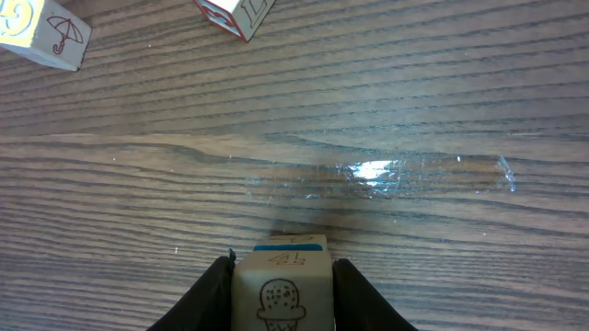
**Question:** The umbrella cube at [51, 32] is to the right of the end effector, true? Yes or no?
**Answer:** No.

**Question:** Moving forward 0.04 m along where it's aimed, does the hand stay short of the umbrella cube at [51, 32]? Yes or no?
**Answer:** Yes.

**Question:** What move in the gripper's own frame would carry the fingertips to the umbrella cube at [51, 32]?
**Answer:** Left 0.133 m, up 0.069 m, forward 0.105 m.

